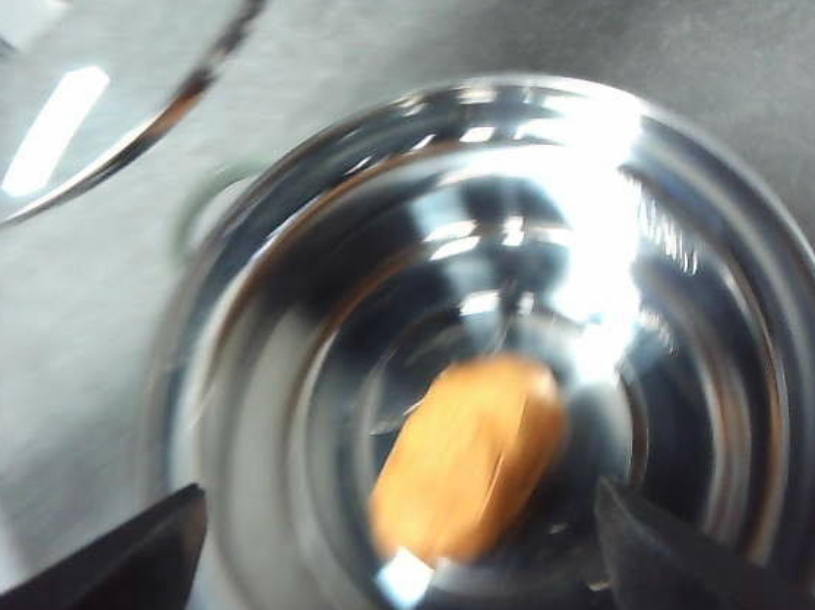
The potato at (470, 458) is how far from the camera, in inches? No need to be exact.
That's 9 in.
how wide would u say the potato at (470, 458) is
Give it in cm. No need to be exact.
Roughly 6 cm.
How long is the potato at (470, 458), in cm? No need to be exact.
around 9 cm
